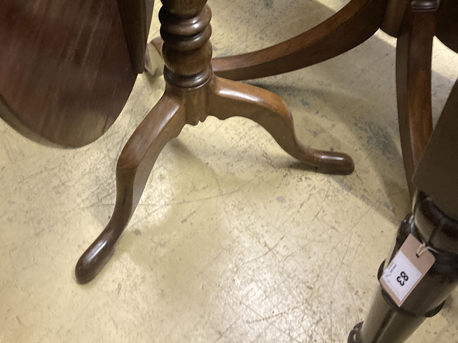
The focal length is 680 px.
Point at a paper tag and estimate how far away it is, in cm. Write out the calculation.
Pixel: (406, 269)
Edges: (390, 296), (421, 242)
Size in the image = sqrt((421 - 390)^2 + (296 - 242)^2) = 62 px
Real size ≈ 9.5 cm
Depth = focal length * real size / size in the image = 680 * 9.5 / 62 = 104.2 cm
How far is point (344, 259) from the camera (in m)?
1.553
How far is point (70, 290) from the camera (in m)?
1.511
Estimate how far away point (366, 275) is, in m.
1.529
